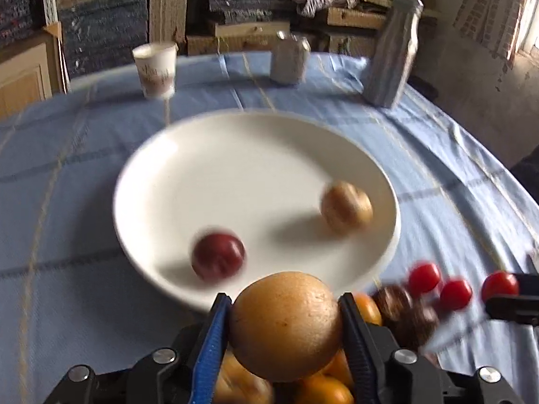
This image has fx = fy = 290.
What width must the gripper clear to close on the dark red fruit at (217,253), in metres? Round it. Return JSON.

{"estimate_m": 0.04}

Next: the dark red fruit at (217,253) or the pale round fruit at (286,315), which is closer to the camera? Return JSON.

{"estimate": "pale round fruit"}

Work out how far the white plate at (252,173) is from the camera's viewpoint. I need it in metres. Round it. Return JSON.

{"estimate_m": 0.30}

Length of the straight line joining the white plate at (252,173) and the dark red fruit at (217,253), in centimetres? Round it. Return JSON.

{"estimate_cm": 13}

